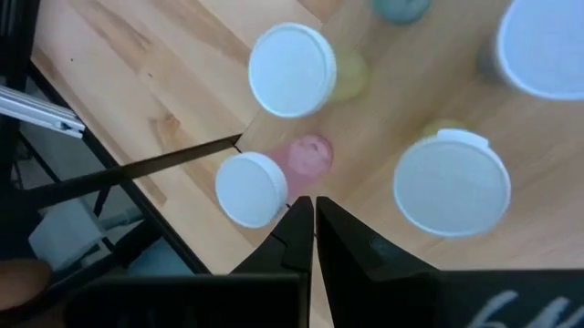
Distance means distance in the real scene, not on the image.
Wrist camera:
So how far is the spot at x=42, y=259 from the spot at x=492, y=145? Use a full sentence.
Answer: The spot at x=492, y=145 lies at a distance from the spot at x=42, y=259 of about 81.8 cm.
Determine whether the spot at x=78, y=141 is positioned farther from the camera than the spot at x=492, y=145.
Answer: yes
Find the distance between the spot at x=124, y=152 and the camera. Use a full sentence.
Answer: In this image, the depth of the spot at x=124, y=152 is roughly 29.9 cm.
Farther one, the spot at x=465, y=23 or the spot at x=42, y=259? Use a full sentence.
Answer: Between the spot at x=465, y=23 and the spot at x=42, y=259, the object deeper in the scene is the spot at x=42, y=259.
